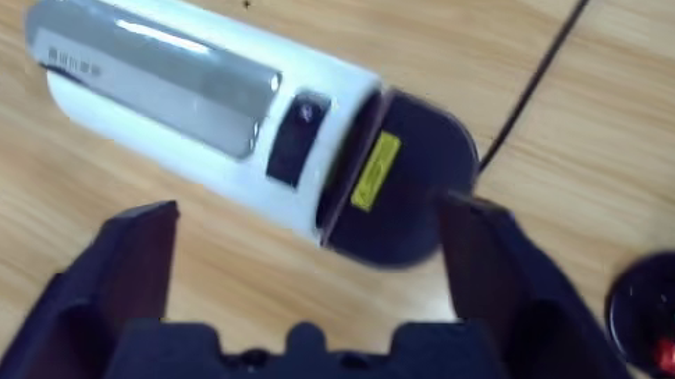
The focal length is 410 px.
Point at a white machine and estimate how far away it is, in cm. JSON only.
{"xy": [262, 119], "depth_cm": 21.1}
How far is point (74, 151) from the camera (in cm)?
50.8
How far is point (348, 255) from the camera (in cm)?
25.5
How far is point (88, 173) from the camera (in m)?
0.50
